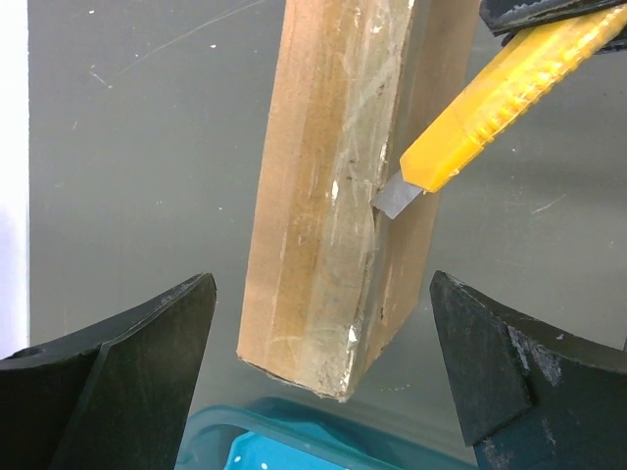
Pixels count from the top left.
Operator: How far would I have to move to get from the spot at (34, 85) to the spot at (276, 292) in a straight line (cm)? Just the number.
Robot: 53.7
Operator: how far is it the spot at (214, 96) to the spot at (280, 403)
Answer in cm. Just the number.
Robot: 33.7
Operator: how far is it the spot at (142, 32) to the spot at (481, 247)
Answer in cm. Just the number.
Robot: 42.9
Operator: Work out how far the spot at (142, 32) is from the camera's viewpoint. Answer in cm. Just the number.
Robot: 43.1
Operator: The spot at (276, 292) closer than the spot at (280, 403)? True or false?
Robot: True
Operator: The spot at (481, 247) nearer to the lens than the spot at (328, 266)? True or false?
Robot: False
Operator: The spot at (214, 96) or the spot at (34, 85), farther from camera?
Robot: spot at (34, 85)
